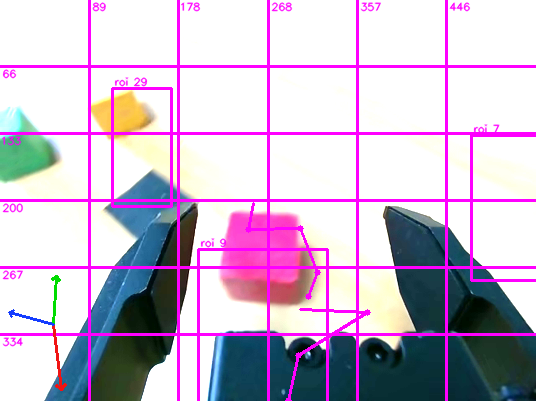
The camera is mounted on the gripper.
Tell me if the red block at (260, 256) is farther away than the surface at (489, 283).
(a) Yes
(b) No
a
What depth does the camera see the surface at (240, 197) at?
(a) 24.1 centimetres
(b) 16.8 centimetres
a
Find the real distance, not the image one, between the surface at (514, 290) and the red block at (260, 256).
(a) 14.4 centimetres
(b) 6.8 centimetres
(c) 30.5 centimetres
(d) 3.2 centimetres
a
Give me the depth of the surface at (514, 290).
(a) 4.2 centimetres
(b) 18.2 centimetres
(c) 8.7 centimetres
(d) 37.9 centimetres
b
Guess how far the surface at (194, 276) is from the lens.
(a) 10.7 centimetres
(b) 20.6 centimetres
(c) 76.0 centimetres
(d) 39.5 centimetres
b
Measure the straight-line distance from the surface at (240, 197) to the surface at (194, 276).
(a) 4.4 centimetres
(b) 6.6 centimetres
b
